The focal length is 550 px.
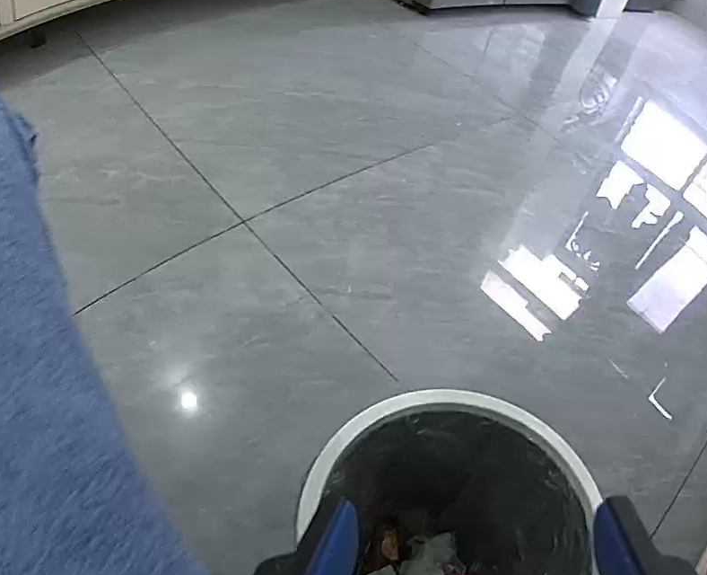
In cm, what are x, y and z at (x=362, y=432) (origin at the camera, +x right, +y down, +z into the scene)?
(0.6, 11.3, 42.5)

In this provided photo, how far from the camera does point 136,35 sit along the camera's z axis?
4.361 ft

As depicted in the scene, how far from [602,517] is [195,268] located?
81.8 centimetres

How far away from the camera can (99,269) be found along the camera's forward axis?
32.50 inches

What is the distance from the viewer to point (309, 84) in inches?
49.23

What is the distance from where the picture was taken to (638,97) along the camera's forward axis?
1.621 m

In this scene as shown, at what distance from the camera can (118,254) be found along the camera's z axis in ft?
2.787

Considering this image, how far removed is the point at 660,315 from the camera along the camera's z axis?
945mm

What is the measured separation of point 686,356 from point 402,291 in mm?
551

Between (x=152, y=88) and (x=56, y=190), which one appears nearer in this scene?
(x=56, y=190)

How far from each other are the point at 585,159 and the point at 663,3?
236.4 cm

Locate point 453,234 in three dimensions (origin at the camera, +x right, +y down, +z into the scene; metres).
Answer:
(0.179, -0.098, 0.988)

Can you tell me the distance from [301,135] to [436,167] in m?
0.287

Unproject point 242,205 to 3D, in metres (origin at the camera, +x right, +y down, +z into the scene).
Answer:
(-0.198, -0.146, 0.956)

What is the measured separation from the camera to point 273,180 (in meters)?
1.009

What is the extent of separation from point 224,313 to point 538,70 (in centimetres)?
127.1

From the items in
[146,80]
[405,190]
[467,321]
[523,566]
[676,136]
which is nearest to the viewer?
[523,566]

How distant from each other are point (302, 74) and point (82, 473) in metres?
1.245

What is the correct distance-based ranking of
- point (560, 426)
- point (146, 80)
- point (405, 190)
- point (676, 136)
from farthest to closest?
point (676, 136)
point (146, 80)
point (405, 190)
point (560, 426)

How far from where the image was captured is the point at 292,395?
0.734 metres

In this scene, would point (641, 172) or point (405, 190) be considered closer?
point (405, 190)

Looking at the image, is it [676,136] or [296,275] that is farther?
[676,136]

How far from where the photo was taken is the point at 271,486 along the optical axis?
2.124ft
